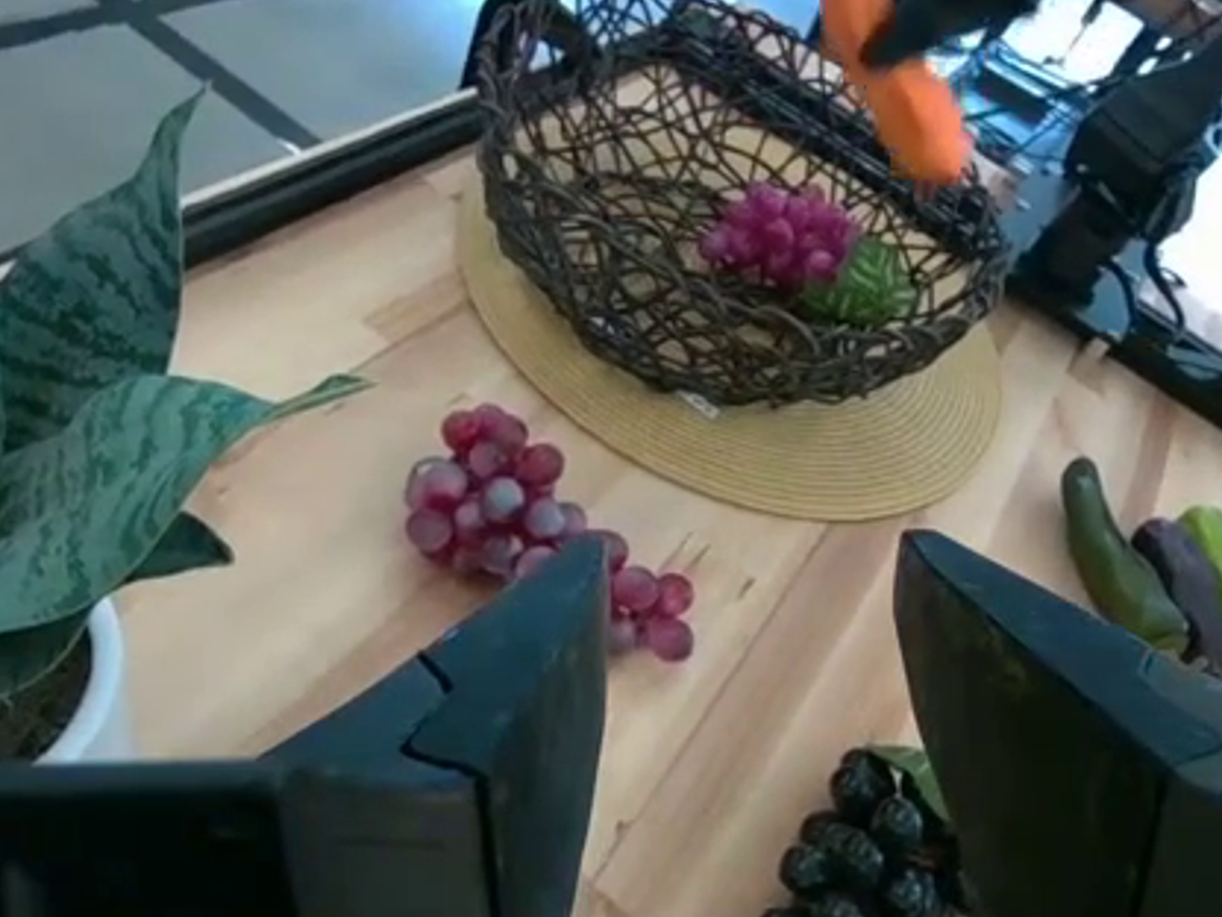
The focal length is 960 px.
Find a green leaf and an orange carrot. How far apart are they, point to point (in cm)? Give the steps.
Green leaf: at (98, 274), depth ≈ 21.7 cm
Orange carrot: at (912, 104), depth ≈ 44.2 cm
Gap in the image plane ≈ 26.9 cm
Depth gap = 44.2 − 21.7 = 22.5 cm
Distance = √(gap in the image plane² + depth gap²) = √(26.9² + 22.5²) = 35.1 cm
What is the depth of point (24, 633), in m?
0.204
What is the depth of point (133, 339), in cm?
22.0
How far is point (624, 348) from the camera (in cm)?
47.9
